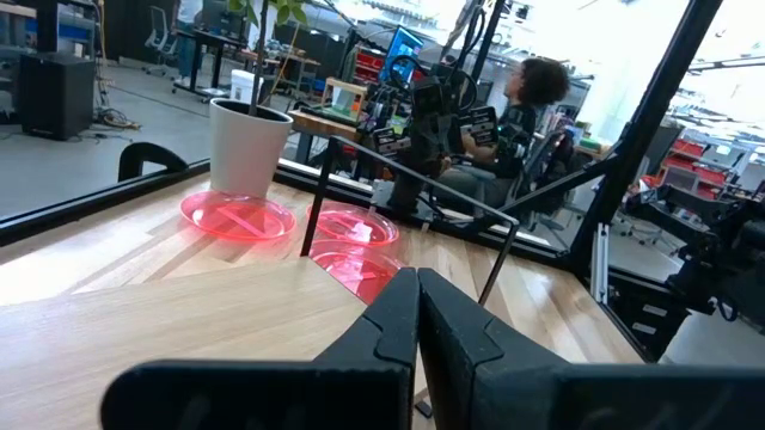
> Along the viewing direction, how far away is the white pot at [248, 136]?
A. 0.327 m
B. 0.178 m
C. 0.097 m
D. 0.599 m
D
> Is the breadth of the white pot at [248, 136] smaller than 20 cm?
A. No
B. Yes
B
